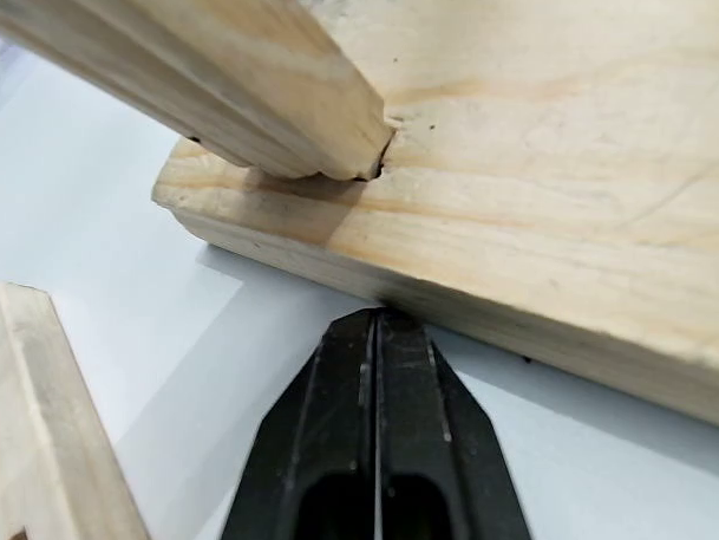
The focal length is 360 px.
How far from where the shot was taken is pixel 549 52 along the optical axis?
70mm

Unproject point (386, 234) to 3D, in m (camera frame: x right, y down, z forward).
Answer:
(0.005, -0.007, 0.069)

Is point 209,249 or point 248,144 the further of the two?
point 209,249

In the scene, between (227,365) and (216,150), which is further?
(227,365)

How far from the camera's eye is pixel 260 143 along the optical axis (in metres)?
0.070

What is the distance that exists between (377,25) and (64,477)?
138 millimetres

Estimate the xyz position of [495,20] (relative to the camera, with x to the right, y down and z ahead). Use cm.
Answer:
(2.9, -5.3, 7.9)

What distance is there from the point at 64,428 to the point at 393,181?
11.4cm

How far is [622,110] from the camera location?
6.0 centimetres

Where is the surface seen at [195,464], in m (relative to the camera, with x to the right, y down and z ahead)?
(-0.044, 0.052, 0.094)

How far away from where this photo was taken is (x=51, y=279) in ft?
0.526

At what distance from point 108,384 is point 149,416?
0.025m

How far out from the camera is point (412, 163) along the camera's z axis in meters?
0.073

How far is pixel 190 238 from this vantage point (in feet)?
0.442

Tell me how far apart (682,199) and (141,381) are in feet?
0.465

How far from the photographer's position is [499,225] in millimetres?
60

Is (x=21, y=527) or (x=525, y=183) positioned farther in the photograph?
(x=21, y=527)

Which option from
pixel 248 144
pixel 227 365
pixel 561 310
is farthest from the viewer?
pixel 227 365

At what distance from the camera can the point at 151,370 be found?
11.5 cm

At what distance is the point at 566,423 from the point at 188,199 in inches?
4.35

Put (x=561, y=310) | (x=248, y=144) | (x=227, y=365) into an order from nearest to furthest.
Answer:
(x=561, y=310) < (x=248, y=144) < (x=227, y=365)

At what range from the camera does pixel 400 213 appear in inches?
2.73

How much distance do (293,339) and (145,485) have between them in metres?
0.057
